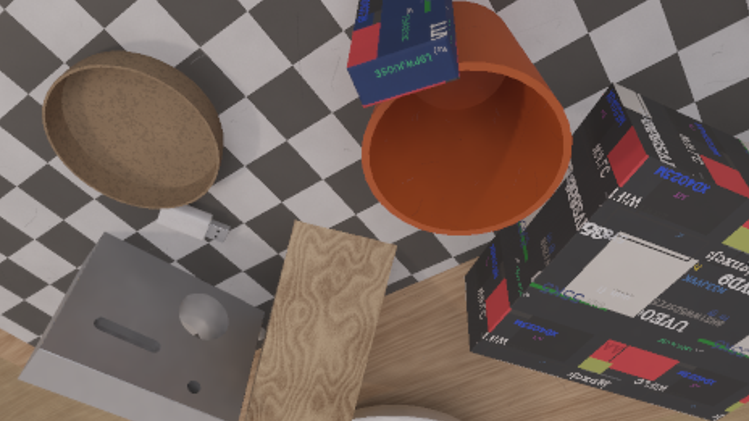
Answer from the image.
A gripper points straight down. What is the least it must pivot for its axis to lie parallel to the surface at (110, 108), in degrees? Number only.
90
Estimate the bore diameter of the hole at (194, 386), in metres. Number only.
0.009
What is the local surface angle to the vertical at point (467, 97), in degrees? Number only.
89
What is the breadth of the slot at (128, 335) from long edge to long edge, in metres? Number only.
0.009
